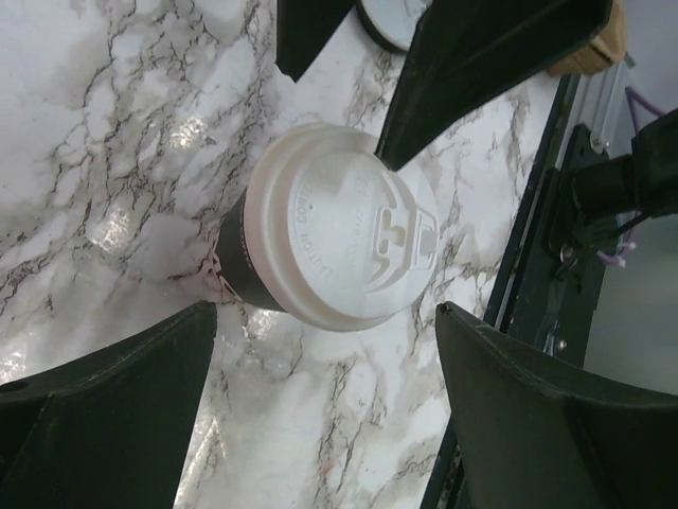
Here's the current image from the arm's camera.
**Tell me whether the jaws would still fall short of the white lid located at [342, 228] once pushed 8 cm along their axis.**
no

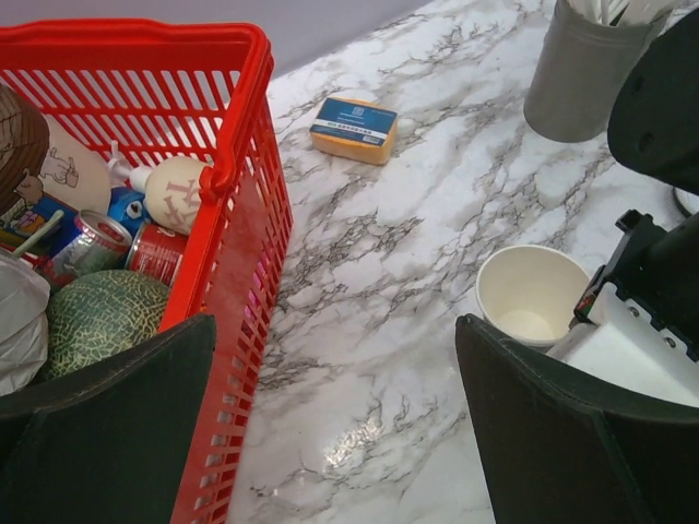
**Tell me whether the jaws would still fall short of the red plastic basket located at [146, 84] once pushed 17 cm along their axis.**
yes

